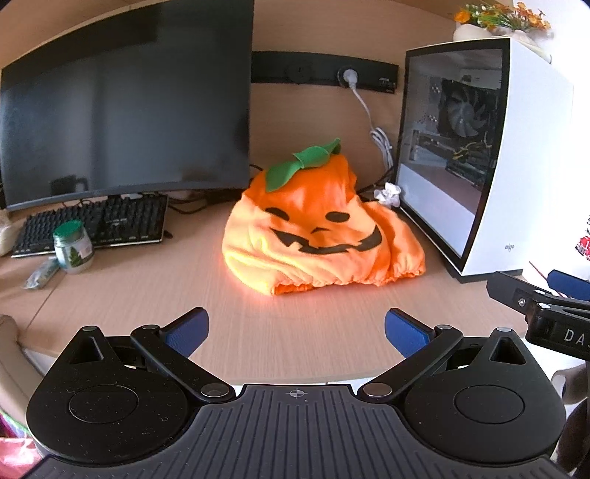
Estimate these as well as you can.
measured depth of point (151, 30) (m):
0.35
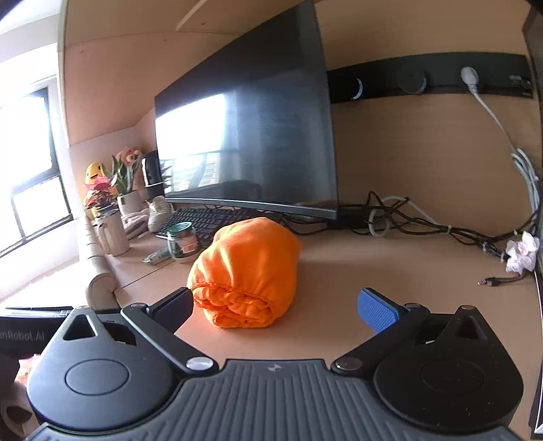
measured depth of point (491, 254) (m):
0.34
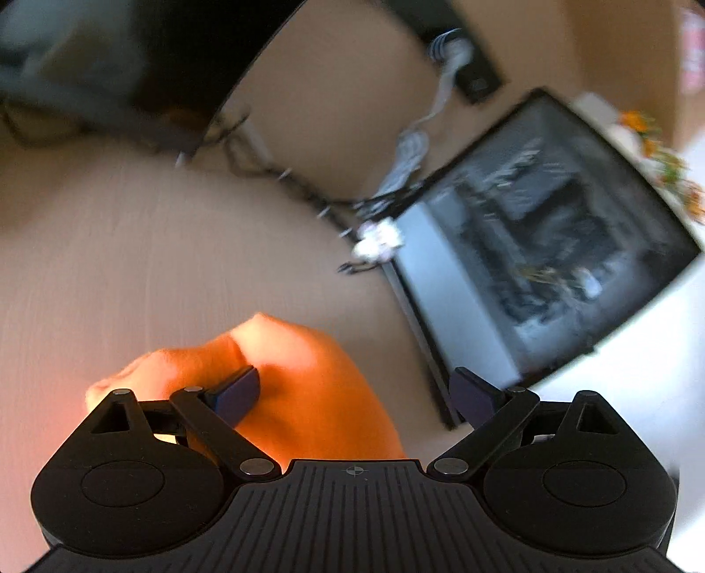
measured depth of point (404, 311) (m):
0.50
